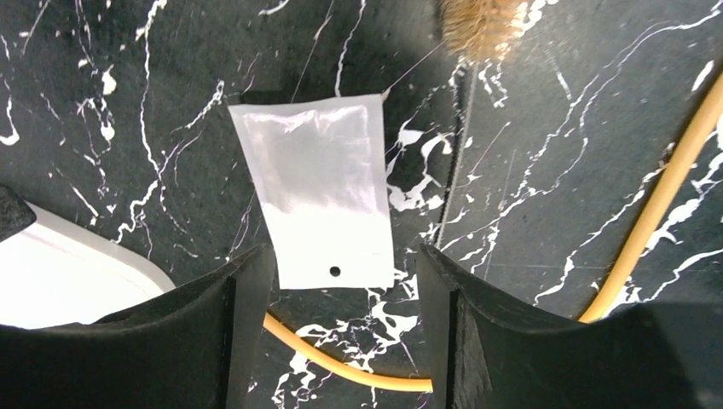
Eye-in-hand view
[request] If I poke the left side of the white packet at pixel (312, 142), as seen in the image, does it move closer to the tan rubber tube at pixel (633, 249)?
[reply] yes
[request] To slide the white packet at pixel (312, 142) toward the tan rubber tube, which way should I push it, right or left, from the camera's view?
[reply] right
